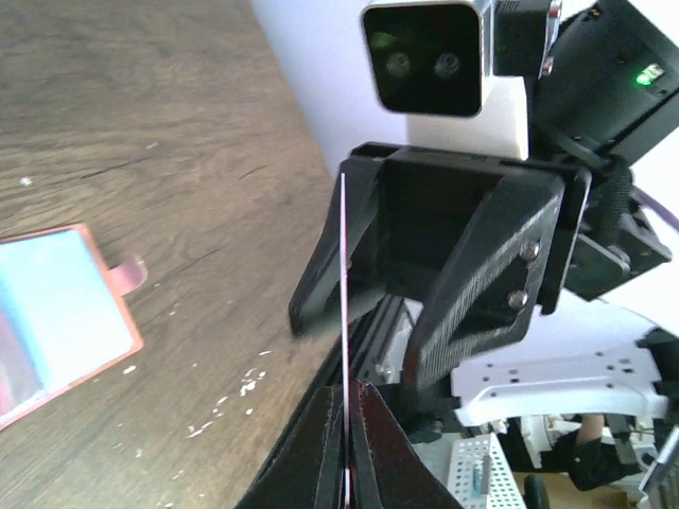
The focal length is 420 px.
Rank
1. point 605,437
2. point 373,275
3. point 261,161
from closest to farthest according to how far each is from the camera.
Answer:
1. point 373,275
2. point 261,161
3. point 605,437

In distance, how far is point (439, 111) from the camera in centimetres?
15.5

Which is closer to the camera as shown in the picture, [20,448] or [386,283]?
[386,283]

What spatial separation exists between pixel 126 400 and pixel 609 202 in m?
0.34

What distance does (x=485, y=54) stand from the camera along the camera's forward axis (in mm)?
134

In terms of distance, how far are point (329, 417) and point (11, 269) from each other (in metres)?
0.27

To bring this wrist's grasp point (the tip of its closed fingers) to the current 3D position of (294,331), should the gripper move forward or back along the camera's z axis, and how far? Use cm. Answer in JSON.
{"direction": "forward", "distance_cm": 4.0}

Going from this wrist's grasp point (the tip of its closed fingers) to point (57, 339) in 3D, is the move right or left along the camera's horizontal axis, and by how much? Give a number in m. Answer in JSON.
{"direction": "left", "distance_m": 0.183}

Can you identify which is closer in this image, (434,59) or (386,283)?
(434,59)

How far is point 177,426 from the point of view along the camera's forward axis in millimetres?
333

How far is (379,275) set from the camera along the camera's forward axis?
189 mm

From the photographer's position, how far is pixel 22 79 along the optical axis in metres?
0.30

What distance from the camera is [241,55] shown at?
569 mm

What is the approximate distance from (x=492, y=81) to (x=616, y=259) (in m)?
0.15

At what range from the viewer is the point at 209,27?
0.52 meters

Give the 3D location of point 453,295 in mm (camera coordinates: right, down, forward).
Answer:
(32, 11, 121)

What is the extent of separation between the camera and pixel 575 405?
16.19 inches

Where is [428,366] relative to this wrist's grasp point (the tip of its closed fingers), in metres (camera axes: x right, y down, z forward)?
(0.023, -0.004, 0.022)

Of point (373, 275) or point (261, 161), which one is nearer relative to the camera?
point (373, 275)

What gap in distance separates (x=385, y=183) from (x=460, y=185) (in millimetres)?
31

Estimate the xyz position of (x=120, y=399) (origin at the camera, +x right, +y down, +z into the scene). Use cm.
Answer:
(-16.2, 10.3, 29.9)

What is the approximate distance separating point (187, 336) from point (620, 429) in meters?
0.82

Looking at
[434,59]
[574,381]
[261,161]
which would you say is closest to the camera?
[434,59]

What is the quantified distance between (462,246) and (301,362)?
0.40 m

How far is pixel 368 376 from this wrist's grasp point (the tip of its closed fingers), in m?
0.52

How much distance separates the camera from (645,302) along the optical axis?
0.943 feet

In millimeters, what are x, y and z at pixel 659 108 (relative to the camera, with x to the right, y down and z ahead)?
(149, -70, 193)
